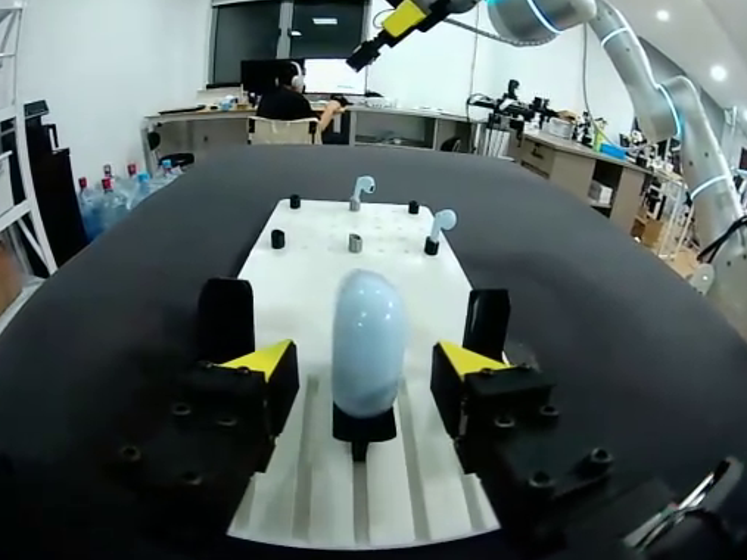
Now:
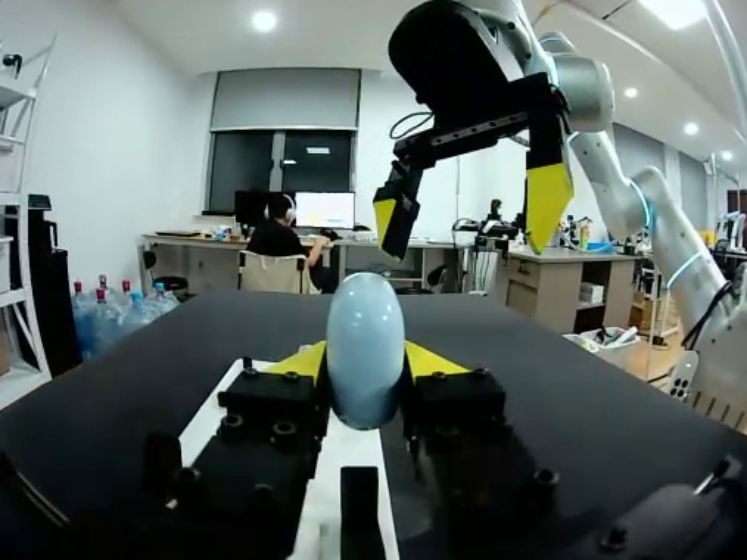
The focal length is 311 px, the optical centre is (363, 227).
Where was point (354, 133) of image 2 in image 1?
[367, 1]
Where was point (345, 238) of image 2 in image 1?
[356, 103]
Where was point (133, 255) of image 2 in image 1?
[137, 138]
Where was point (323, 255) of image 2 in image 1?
[334, 120]
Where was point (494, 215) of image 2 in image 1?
[510, 95]
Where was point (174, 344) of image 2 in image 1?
[202, 195]
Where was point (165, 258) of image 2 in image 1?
[170, 137]
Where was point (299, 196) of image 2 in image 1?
[308, 63]
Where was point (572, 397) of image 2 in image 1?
[618, 263]
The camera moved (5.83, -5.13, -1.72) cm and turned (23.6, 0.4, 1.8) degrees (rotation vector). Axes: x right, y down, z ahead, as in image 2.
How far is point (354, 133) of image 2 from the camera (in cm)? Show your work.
Same point in image 1: (367, 1)
Lens distortion: too large to triangulate
Estimated depth ≈ 299.7 cm
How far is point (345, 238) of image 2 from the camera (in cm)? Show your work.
Same point in image 1: (356, 103)
Lens distortion: small
Without the rotation = (356, 103) rotated by (-23.6, -0.4, -1.8) degrees = (353, 237)
Parallax in x = 353 − 345 = 8 px, too small to triangulate
Estimated depth ≈ 242.6 cm
